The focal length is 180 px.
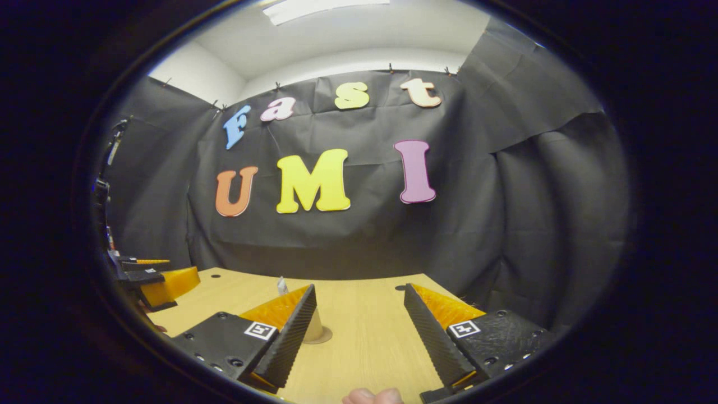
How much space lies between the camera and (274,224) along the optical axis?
754mm

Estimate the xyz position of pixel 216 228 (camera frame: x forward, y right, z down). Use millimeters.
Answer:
(785, -836, 142)

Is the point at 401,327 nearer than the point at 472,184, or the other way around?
the point at 401,327

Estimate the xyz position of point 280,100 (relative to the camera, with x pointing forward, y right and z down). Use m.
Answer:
(0.932, -0.545, -0.815)

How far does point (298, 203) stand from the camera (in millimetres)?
769

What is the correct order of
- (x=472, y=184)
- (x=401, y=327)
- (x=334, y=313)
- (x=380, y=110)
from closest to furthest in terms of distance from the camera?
(x=401, y=327) < (x=334, y=313) < (x=472, y=184) < (x=380, y=110)

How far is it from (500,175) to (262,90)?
176.6 centimetres

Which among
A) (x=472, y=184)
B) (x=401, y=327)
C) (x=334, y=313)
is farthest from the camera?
(x=472, y=184)

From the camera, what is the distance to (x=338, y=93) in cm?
88.9

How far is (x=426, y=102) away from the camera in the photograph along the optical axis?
79.4 cm

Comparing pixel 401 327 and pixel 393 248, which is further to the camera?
pixel 393 248

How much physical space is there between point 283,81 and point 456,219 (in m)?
1.585

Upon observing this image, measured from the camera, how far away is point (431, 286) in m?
0.563

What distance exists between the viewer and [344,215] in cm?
73.5

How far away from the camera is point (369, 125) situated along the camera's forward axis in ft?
2.680

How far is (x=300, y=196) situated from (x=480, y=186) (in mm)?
799

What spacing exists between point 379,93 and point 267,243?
3.564 ft

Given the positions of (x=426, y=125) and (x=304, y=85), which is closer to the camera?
(x=426, y=125)

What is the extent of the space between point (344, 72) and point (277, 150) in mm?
836

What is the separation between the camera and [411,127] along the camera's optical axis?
76.7cm

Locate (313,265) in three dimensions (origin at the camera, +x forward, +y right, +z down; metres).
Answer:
(0.724, -0.207, 0.288)

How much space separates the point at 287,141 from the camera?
2.765 feet

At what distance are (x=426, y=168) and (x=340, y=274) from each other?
0.627m
